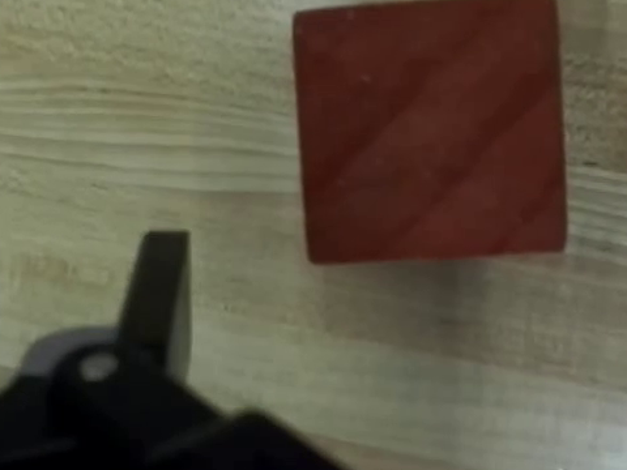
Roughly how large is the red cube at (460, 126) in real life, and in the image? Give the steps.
Physical span ~ 4.7 cm
Endpoints: (300, 137), (562, 120)
Span in the image = sqrt((562 - 300)**2 + (137 - 120)**2) = 263 px
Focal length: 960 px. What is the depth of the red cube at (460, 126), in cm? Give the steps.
Depth = focal length * physical span / span in the image = 960 * 4.7 / 263 = 17.2 cm
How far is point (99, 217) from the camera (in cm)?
24.0
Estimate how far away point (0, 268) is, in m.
0.24
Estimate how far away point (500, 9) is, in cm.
17.0
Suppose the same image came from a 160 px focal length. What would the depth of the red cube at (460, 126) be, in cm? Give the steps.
Depth = focal length * physical span / span in the image = 160 * 4.7 / 263 = 2.9 cm
